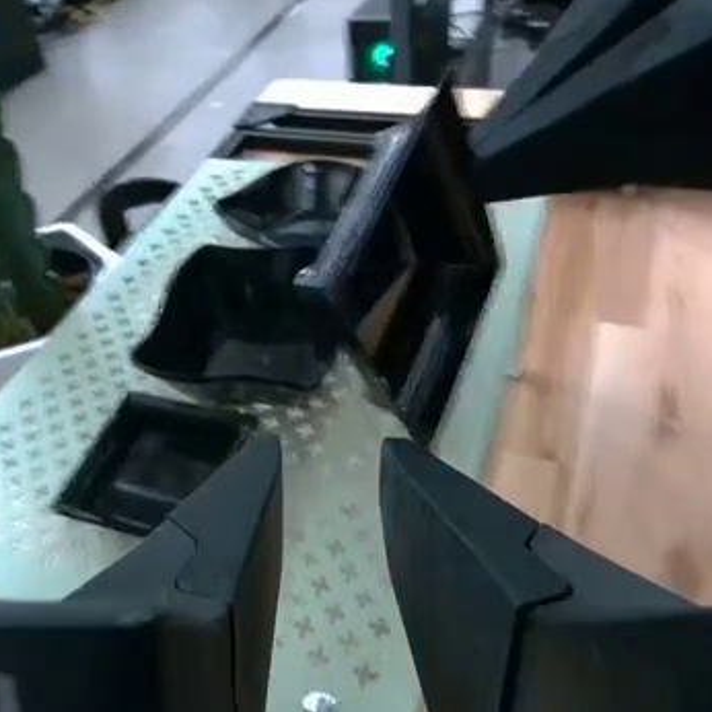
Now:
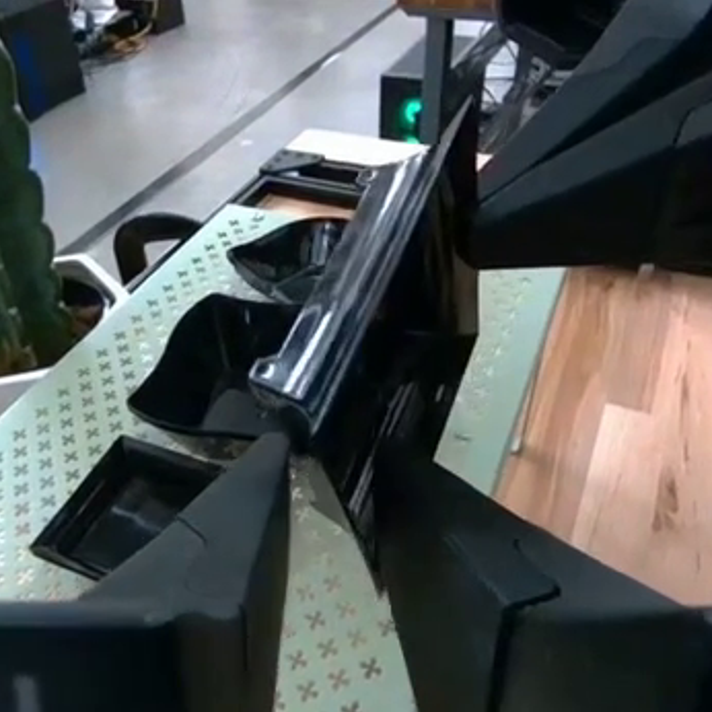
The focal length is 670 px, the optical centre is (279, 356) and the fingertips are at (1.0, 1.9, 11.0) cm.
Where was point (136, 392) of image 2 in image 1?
[139, 348]
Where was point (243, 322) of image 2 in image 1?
[236, 271]
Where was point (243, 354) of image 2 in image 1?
[240, 302]
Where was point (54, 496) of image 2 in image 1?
[69, 458]
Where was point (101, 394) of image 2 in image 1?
[102, 355]
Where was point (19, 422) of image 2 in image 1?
[24, 392]
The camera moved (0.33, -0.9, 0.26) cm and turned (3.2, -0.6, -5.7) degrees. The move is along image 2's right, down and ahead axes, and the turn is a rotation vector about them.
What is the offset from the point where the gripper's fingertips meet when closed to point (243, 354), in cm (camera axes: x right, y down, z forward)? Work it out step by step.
Same point in image 1: (240, 302)
Lens distortion: small
With the camera's turn undone = (240, 302) rotated by (-3.2, 0.6, 5.7) degrees = (251, 336)
Parallax in y = 336 - 354 = -18 px
Pixels from centre = 336 - 356 = -20 px
Depth = (focal length * move down - pixels from centre * move ahead) / parallax = (670 * (-0.9) - (-20) * 0.26) / (-18) = (-603 - (-5.2)) / (-18) = -597.8 / (-18) = 33.2 cm
Right of the camera = (x - centre x) * depth / focal length = (243 - 279) * 33.2 / 670 = -1.8 cm
Down from the camera = (y - centre y) * depth / focal length = (354 - 356) * 33.2 / 670 = -0.1 cm
Offset = (right, down, depth) - fingertips = (-1.8, -0.1, 33.2) - (1.0, 1.9, 11.0) = (-2.8, -2.0, 22.2) cm
Between the fingers? no
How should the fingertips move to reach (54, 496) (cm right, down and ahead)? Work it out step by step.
Same point in image 1: (69, 458)
Lens distortion: small
With the camera's turn undone = (69, 458) rotated by (-3.2, 0.6, 5.7) degrees = (64, 475)
Parallax in y = 475 - 496 = -21 px
Pixels from centre = 475 - 356 = 119 px
Depth = (focal length * move down - pixels from centre * move ahead) / parallax = (670 * (-0.9) - 119 * 0.26) / (-21) = (-603 - 30.94) / (-21) = -633.94 / (-21) = 30.2 cm
Right of the camera = (x - centre x) * depth / focal length = (54 - 279) * 30.2 / 670 = -10.1 cm
Down from the camera = (y - centre y) * depth / focal length = (496 - 356) * 30.2 / 670 = 6.3 cm
Offset = (right, down, depth) - fingertips = (-10.1, 6.3, 30.2) - (1.0, 1.9, 11.0) = (-11.1, 4.4, 19.2) cm
Between the fingers? no
